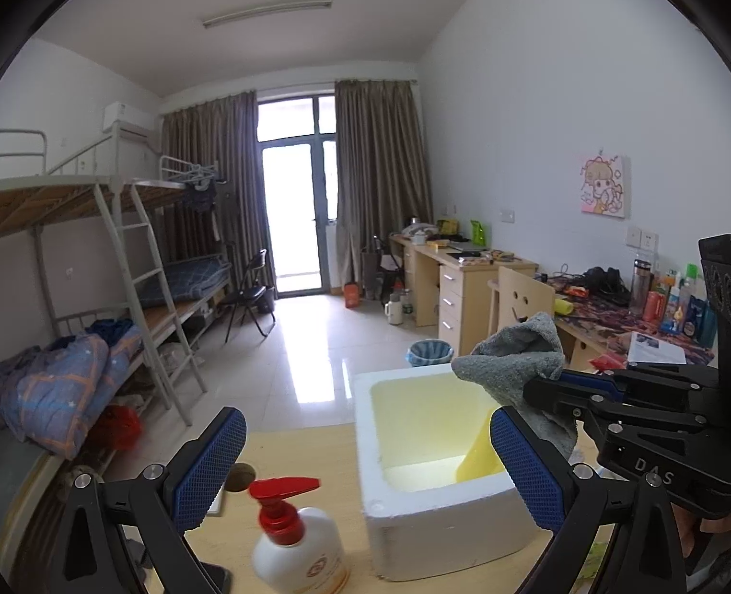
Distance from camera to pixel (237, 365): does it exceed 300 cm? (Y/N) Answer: N.
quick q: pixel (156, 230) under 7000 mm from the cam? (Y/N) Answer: Y.
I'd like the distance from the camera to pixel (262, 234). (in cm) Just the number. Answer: 339.8
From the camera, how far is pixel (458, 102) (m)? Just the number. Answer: 2.290
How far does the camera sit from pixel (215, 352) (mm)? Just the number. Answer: 2322
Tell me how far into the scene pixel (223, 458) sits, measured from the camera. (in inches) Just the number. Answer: 3.2
